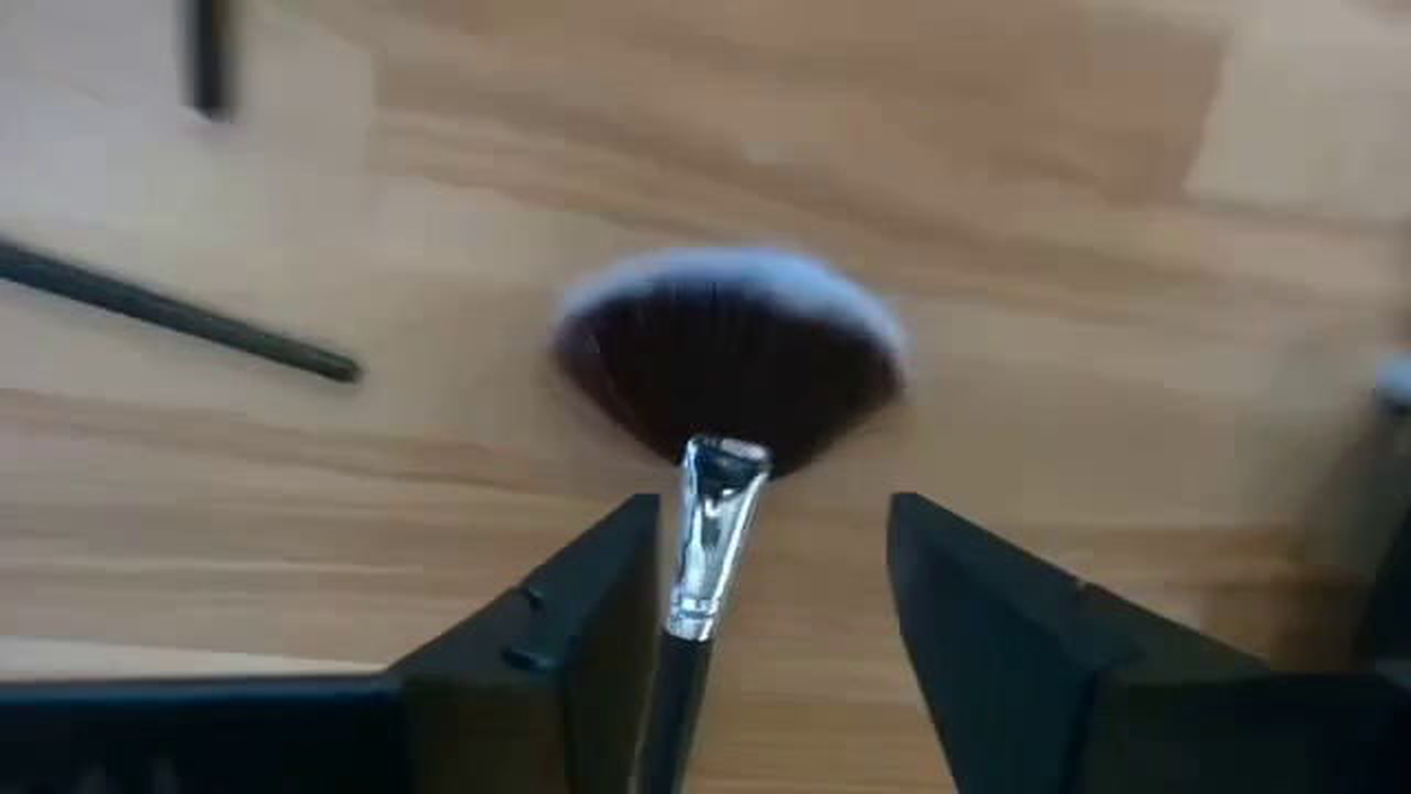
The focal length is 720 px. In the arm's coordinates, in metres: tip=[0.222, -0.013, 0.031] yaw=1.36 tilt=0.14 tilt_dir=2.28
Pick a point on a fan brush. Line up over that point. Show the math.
Fan brush: at (724, 387)
Spot straight below the gripper: (757, 447)
Offset right in the image ≈ -0.007 m
Offset up in the image ≈ 0.012 m
Image right, in the arm's axes = (cos(yaw), sin(yaw)) = (cos(1.36), sin(1.36)) = (0.209, 0.978)
Image up, in the arm's axes = (-sin(yaw), cos(yaw)) = (-0.978, 0.209)
Move = offset right · image right + offset up · image up = -0.007 · (0.209, 0.978) + 0.012 · (-0.978, 0.209) = (-0.013, -0.004) m
Goal = tip + move = (0.222, -0.013) + (-0.013, -0.004) = (0.209, -0.017) m
Length of the move = √((-0.013)² + (-0.004)²) = 0.014 m
Lined up already (within 0.02 m)? 0.014 < 0.02, so yes
